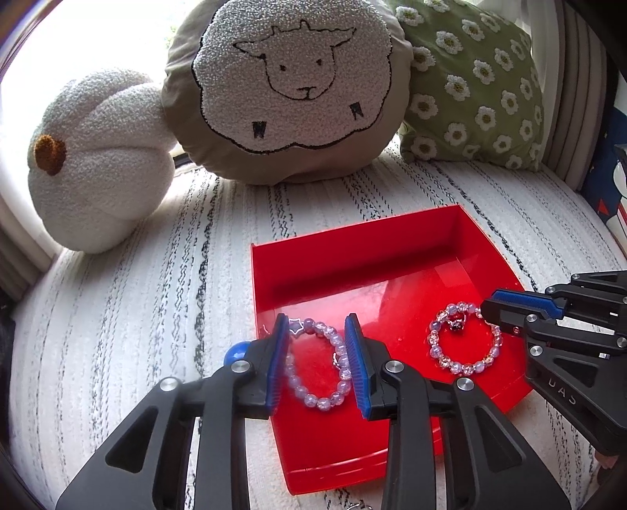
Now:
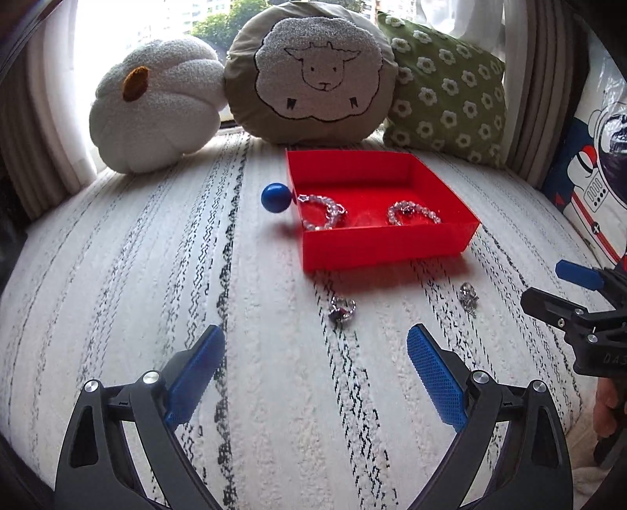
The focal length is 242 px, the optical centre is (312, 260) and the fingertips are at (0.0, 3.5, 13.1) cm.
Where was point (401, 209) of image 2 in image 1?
[448, 323]
